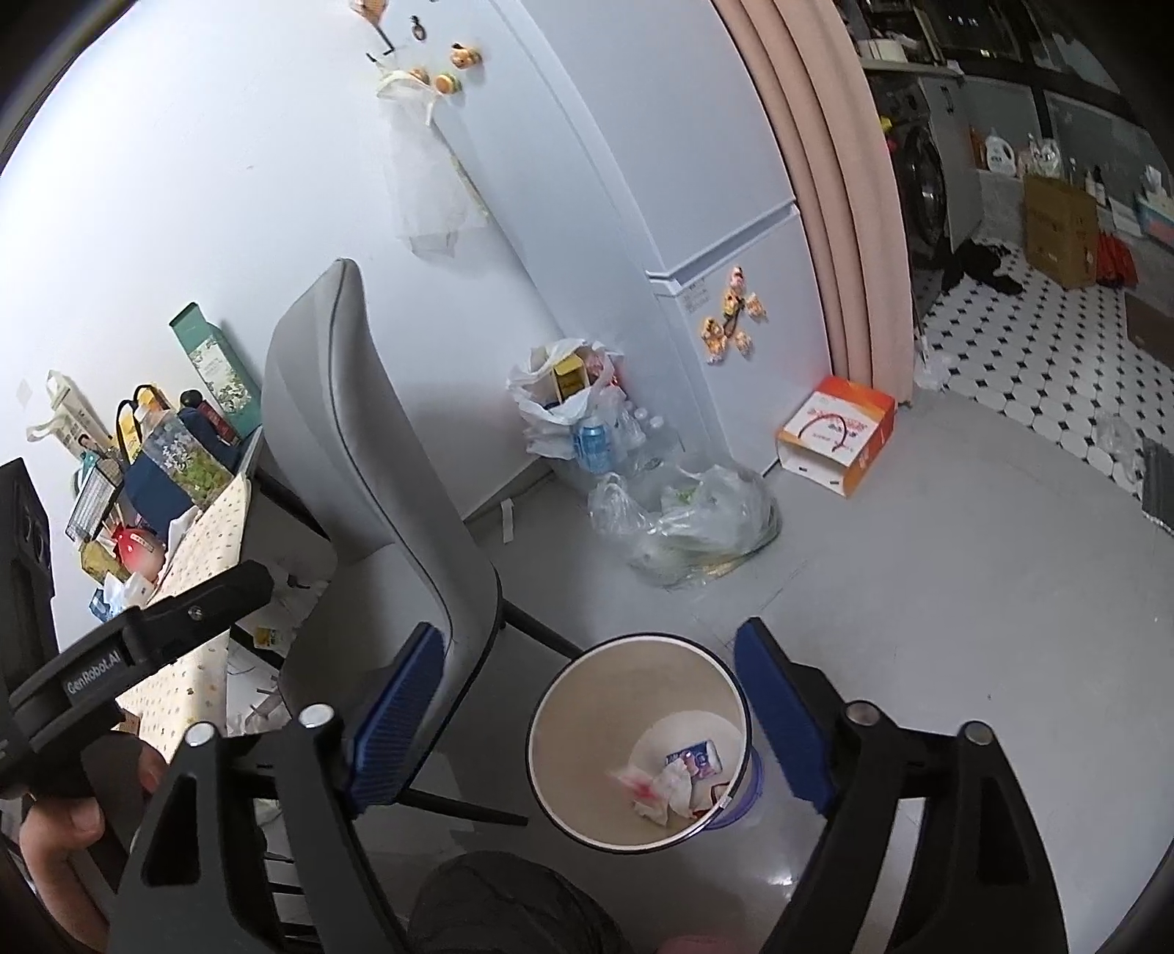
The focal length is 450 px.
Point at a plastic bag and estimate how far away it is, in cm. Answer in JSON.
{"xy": [682, 521], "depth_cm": 84.6}
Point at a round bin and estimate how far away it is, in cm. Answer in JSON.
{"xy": [642, 697], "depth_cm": 56.1}
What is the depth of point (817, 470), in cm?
95.1
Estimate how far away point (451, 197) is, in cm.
85.2
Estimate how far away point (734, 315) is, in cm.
77.0
